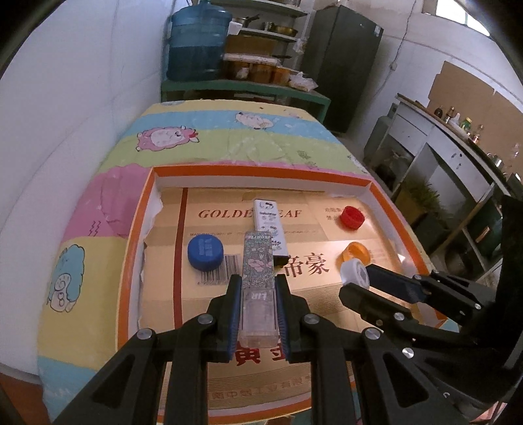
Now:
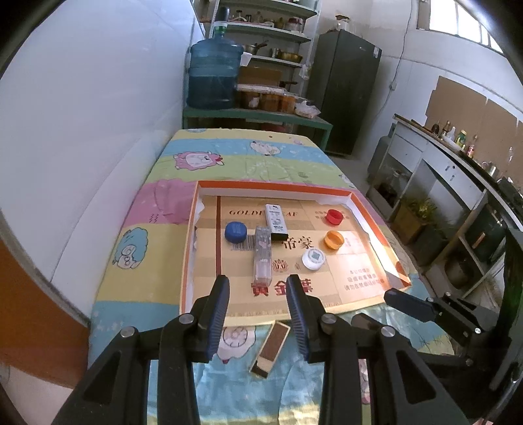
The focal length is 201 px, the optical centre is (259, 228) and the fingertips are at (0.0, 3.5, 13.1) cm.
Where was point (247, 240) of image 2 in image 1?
[225, 264]
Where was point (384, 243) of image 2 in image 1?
[417, 257]
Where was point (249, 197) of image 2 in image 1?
[230, 188]
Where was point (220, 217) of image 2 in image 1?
[184, 224]
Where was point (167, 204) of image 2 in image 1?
[115, 204]
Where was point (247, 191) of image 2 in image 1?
[228, 179]
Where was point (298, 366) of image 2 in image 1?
out of view
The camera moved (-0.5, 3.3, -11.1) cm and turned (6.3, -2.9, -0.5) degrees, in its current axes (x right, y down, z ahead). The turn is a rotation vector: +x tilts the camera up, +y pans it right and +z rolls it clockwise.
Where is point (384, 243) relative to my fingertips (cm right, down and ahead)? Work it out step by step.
In image 1: (417, 257)
Lens distortion: too large to triangulate
Estimated depth ~ 28.3 cm
Right of the camera ~ 20.5 cm
Down from the camera ~ 2.4 cm
Offset = (right, down, depth) - fingertips = (20.5, 2.4, 28.3) - (0.0, 3.5, 13.1) = (20.5, -1.1, 15.2) cm
Between the fingers? no
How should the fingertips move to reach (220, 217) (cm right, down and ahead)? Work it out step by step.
In image 1: (184, 224)
Lens distortion: small
Without the rotation = (184, 224) rotated by (-6.3, 2.9, 0.5) degrees = (195, 245)
Shift in y = 245 - 217 = 28 px
Pixels from centre = 245 - 228 = 17 px
Depth = (focal length * move down - pixels from centre * move ahead) / shift = (201 * 3.3 - 17 * (-11.1)) / 28 = (663.3 - (-188.7)) / 28 = 852 / 28 = 30.4 cm
Right of the camera = (x - centre x) * depth / focal length = (220 - 259) * 30.4 / 201 = -5.9 cm
Down from the camera = (y - centre y) * depth / focal length = (217 - 228) * 30.4 / 201 = -1.7 cm
Offset = (right, down, depth) - fingertips = (-5.9, -1.7, 30.4) - (0.0, 3.5, 13.1) = (-5.9, -5.2, 17.3) cm
Between the fingers? no
